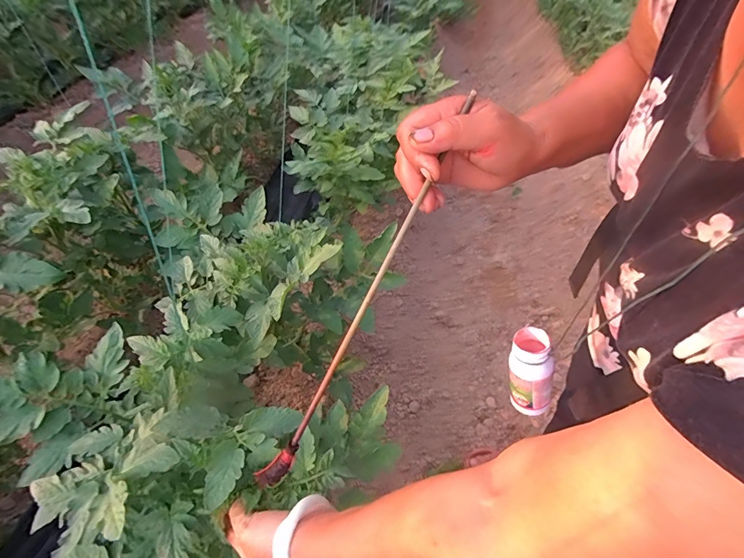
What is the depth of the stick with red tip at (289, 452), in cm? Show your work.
Endpoints: (472, 103), (258, 486)
Physical size ~ 35.9 cm
Size in the image = sqrt((472 - 258)**2 + (486 - 103)**2) = 439 px
Focal length ~ 390 px
Depth = focal length * physical size / size in the image = 390 * 35.9 / 439 = 31.9 cm
